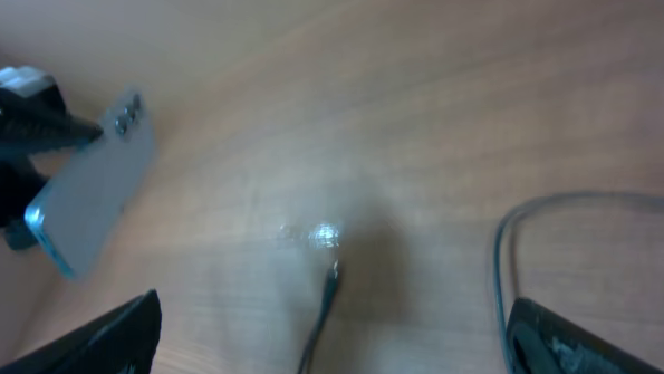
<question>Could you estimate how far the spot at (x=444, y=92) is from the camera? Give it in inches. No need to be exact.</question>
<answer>approximately 14 inches</answer>
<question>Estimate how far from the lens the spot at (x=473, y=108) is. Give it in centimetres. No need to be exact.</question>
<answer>approximately 32 centimetres</answer>
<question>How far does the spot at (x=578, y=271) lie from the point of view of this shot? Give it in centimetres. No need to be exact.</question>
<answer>approximately 22 centimetres</answer>
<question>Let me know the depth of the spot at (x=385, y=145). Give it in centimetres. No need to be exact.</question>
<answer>approximately 37 centimetres</answer>
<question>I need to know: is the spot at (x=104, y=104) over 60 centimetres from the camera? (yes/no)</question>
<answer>yes</answer>
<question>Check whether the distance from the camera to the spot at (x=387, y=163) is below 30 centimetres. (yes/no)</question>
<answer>no</answer>
